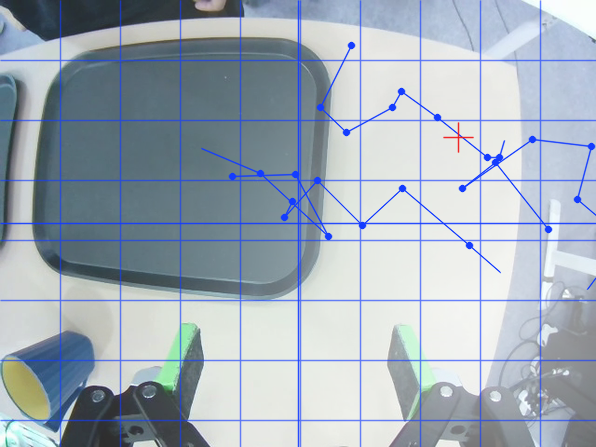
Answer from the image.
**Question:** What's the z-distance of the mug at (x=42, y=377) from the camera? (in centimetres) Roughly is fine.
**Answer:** Roughly 24 centimetres

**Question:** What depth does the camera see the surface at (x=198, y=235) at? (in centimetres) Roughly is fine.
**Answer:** Roughly 34 centimetres

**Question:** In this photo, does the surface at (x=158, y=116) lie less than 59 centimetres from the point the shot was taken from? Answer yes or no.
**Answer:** Yes

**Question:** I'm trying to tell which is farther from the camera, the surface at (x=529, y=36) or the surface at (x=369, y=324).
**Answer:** The surface at (x=529, y=36)

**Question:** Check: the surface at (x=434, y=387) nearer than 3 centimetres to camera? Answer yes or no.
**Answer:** No

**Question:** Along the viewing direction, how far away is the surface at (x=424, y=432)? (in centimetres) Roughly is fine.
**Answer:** Roughly 7 centimetres

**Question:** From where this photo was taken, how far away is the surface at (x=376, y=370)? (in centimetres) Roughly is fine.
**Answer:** Roughly 36 centimetres

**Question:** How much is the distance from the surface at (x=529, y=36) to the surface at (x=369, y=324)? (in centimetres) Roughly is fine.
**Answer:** Roughly 70 centimetres

